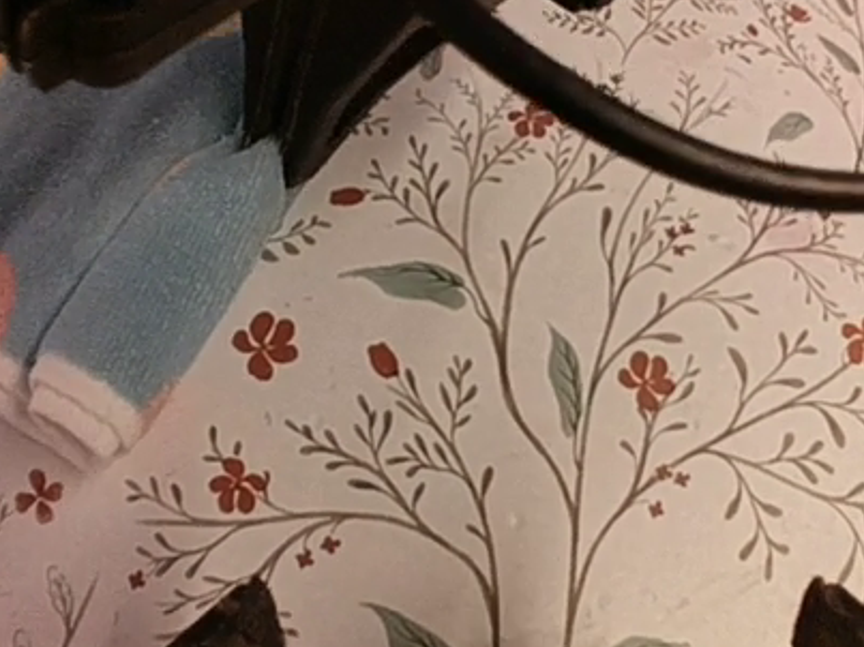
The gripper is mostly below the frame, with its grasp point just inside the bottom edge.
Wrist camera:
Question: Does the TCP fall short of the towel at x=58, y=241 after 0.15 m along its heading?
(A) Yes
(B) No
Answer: B

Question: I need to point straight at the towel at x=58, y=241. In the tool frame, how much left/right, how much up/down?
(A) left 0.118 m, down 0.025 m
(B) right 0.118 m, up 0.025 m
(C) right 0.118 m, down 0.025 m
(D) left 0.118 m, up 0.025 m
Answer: D

